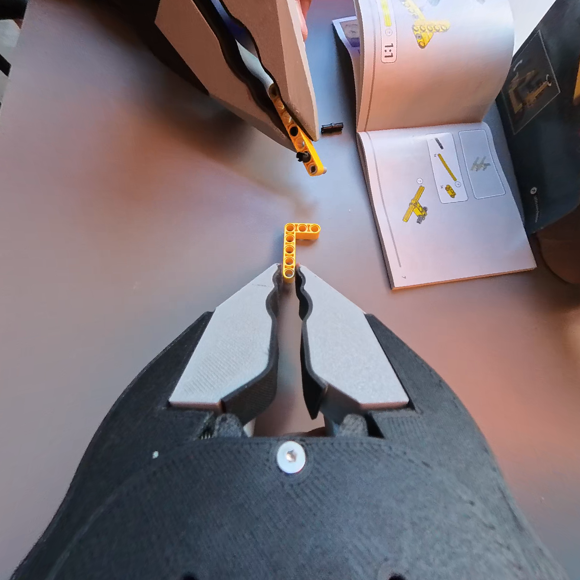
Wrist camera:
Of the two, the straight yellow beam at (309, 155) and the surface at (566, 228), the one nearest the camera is the straight yellow beam at (309, 155).
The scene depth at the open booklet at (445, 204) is 6.8 inches.
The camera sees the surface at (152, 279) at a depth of 6.1 inches.
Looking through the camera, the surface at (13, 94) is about 7.0 inches away.
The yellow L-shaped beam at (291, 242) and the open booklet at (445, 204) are 4.5 inches apart.
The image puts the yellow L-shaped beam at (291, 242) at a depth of 6.3 inches.
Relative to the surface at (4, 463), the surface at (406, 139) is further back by 2.0 inches.
